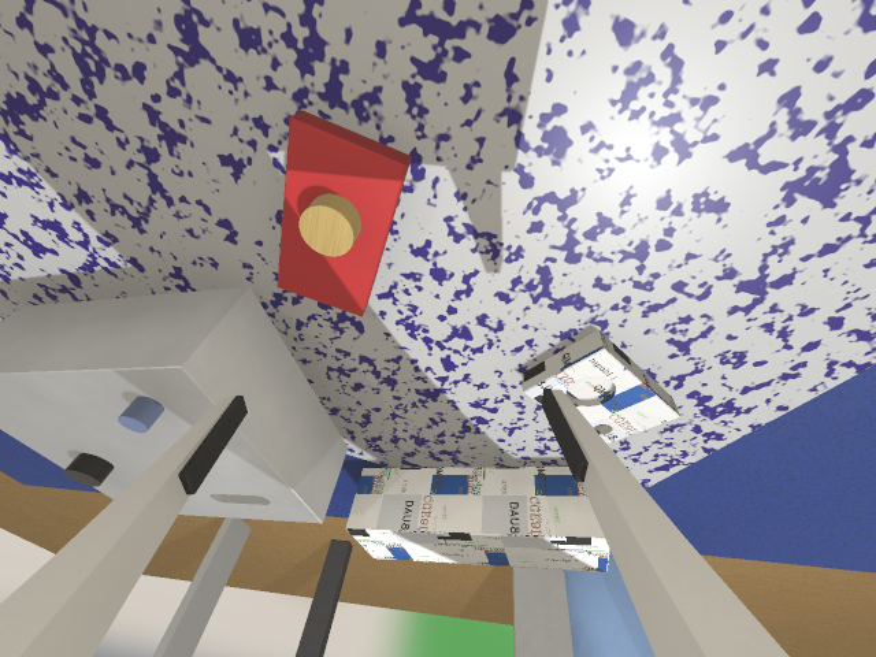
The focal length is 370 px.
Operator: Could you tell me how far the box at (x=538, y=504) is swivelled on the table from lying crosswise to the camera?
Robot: 14°
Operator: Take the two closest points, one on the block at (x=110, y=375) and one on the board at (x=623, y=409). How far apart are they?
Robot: 12.1 centimetres
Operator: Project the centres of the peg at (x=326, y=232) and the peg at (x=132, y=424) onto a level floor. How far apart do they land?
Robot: 10.4 centimetres
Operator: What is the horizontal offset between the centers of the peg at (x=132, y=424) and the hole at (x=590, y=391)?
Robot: 18.9 centimetres
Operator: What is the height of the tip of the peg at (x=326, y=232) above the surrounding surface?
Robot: 1.0 centimetres
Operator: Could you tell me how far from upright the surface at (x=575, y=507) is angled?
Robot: 0°
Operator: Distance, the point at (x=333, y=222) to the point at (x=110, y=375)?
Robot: 10.9 centimetres
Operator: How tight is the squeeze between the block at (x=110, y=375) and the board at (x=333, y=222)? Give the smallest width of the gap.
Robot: 2.1 centimetres
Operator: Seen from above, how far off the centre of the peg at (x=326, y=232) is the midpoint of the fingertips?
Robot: 4.6 centimetres
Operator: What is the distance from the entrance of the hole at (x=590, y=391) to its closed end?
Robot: 0.4 centimetres
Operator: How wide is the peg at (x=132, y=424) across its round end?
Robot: 1.1 centimetres
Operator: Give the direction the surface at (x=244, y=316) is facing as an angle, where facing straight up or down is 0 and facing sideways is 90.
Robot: 90°
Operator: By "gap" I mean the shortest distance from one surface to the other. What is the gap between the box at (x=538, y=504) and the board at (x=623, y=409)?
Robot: 4.0 centimetres
